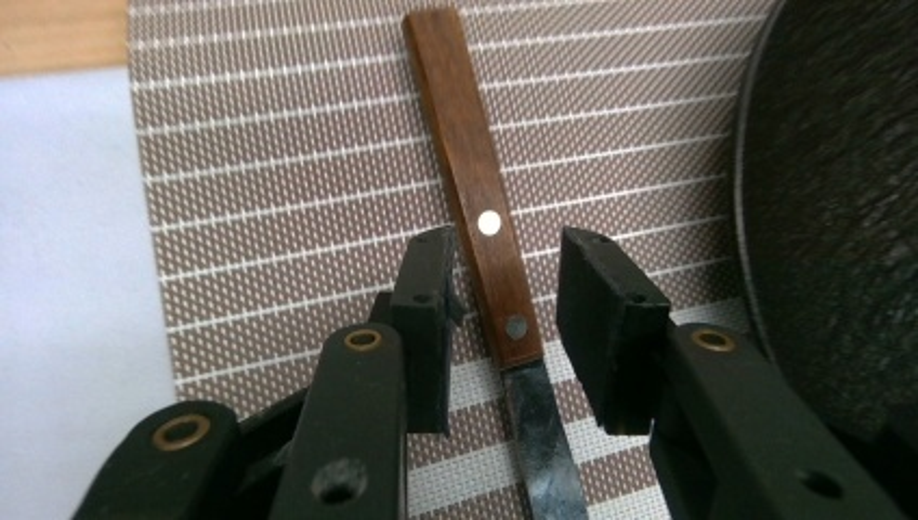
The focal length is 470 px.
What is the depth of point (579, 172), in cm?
13.9
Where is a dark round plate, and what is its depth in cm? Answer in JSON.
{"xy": [828, 128], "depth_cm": 13.9}
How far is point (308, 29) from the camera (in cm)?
13.3
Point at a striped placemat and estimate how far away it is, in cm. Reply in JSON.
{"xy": [295, 191], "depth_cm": 12.6}
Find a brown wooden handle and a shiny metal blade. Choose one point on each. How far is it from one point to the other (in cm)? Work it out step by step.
Brown wooden handle: at (438, 50), depth ~ 12.7 cm
Shiny metal blade: at (544, 449), depth ~ 12.1 cm
Offset across the image ~ 11.0 cm
Depth offset = 12.7 - 12.1 = 0.6 cm
Distance = sqrt(offset across the image**2 + depth offset**2) = sqrt(11.0**2 + 0.6**2) = 11.0 cm
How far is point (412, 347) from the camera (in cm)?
7.6
